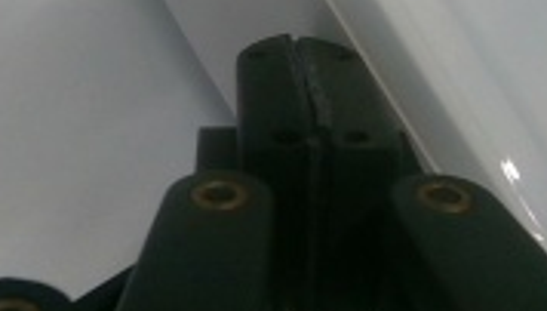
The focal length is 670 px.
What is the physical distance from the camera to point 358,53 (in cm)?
10.1

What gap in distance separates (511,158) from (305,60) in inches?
1.32

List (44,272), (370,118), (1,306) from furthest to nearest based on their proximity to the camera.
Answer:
(44,272), (370,118), (1,306)

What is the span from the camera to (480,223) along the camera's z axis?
0.07m

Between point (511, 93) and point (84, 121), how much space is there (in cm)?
8.2

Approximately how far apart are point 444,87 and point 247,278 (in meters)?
0.05

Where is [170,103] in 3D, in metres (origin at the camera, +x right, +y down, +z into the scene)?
(-0.022, -0.012, 0.144)

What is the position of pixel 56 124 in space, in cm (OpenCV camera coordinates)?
(-4.4, -0.6, 13.3)

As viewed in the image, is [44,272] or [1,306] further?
[44,272]

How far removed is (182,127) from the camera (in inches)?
5.68

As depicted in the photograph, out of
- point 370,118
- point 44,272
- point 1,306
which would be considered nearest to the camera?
point 1,306

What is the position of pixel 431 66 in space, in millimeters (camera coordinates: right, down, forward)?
(22, -13, 95)

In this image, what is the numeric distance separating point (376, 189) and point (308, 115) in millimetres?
13

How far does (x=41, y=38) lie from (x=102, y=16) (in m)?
0.01

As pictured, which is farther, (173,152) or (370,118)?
(173,152)

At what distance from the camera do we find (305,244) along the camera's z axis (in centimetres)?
8.6

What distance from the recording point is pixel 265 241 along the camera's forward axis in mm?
69

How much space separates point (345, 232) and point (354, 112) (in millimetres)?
16

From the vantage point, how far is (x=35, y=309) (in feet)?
0.20

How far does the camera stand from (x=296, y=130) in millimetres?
85

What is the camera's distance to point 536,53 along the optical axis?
0.348ft

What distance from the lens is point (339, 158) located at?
8.1 cm
